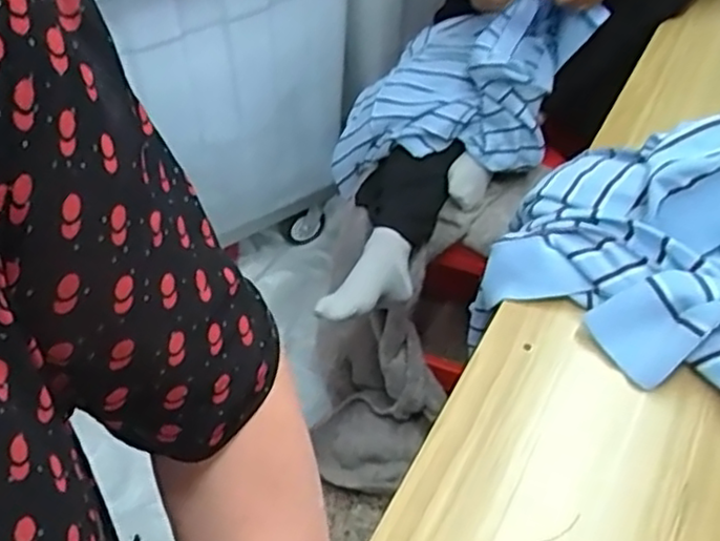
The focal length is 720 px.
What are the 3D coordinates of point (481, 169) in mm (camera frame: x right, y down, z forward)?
(191, -160, 1151)

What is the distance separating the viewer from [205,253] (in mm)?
268

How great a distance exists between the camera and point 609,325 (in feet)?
2.156

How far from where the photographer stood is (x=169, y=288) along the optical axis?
0.787 ft

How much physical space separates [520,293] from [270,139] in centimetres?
89.3

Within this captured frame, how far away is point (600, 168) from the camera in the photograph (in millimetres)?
761

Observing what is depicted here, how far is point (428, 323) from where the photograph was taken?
5.593 ft

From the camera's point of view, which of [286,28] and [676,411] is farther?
[286,28]

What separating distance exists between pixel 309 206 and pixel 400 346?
0.592 metres

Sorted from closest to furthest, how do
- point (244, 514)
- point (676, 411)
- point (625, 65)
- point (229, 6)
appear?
point (244, 514) → point (676, 411) → point (625, 65) → point (229, 6)

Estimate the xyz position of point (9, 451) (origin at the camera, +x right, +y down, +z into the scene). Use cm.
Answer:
(-9.0, 4.6, 18.1)

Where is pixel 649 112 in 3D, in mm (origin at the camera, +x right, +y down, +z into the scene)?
(411, -225, 1051)

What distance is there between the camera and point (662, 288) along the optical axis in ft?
2.090

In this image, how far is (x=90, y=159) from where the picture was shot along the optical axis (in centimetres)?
20.5

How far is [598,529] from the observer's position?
0.546 m

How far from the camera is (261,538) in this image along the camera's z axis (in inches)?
11.08

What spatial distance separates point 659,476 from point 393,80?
839mm

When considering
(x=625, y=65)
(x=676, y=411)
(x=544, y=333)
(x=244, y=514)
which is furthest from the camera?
(x=625, y=65)

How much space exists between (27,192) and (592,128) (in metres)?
1.032

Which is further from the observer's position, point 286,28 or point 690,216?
point 286,28

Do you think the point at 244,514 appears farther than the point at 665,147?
No

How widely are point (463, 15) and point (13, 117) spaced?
113.7 cm

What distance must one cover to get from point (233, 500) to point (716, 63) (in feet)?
3.179
